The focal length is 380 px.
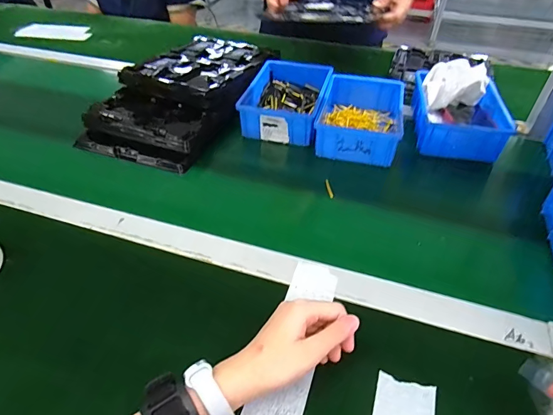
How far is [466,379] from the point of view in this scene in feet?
1.186

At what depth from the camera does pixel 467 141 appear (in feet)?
2.002

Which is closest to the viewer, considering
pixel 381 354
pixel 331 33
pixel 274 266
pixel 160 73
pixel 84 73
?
pixel 381 354

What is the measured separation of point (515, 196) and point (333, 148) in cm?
39.8

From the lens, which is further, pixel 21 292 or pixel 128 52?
pixel 128 52

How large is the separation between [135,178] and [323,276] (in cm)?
146.4

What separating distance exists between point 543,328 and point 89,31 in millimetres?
1217

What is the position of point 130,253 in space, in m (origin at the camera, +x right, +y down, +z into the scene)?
(-0.163, 0.052, 0.421)

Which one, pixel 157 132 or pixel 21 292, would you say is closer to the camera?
pixel 21 292

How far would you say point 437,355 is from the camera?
0.381 meters

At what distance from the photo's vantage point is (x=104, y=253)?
1.372 ft

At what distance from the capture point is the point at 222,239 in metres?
0.493

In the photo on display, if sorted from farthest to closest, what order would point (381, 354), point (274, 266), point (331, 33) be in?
point (331, 33), point (274, 266), point (381, 354)

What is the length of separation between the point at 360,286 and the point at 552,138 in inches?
18.08

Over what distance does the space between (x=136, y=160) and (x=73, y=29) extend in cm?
68.8

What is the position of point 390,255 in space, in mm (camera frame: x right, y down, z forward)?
(228, 96, 755)

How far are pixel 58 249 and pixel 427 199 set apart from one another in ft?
1.896

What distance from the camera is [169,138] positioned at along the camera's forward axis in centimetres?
61.4

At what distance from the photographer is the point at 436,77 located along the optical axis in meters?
0.694

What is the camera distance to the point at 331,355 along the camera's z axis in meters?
0.350

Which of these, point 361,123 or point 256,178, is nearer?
point 361,123

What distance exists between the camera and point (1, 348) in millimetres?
366

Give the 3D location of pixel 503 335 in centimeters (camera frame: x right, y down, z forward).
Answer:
(23.5, 13.2, 39.1)
